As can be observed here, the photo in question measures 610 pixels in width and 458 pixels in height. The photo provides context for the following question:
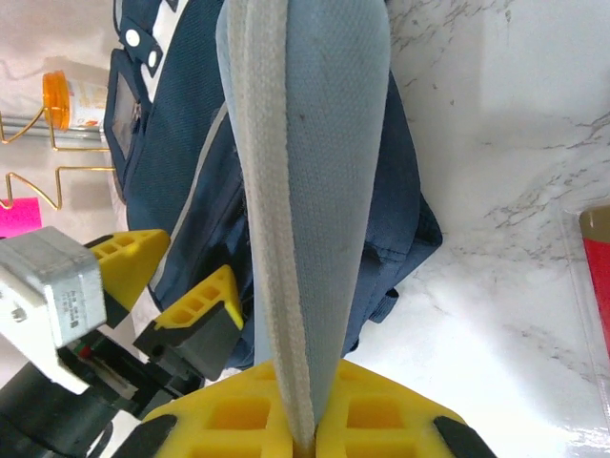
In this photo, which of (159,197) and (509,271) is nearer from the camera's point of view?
(509,271)

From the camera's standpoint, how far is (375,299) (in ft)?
0.748

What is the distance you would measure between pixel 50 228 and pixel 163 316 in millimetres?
72

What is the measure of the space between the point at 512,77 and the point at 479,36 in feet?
0.095

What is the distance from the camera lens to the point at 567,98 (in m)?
0.164

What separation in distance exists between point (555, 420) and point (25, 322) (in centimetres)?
24.8

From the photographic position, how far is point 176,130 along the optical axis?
0.974 feet

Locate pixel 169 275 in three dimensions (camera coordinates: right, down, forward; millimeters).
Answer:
(-108, 34, 297)

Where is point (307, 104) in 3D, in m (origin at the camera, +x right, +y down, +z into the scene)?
(0.000, -0.020, 0.057)

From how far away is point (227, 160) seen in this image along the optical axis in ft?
0.769

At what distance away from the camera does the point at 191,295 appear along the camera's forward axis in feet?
0.735

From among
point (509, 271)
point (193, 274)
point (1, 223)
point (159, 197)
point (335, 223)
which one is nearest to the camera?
point (335, 223)

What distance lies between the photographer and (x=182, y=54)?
0.276 m

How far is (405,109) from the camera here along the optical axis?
0.228 metres

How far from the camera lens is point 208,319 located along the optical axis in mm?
211

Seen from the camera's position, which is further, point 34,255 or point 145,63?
point 145,63

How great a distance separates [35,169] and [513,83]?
0.914 metres

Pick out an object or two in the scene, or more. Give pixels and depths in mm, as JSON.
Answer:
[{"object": "grey pouch", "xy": [305, 143], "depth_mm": 59}]
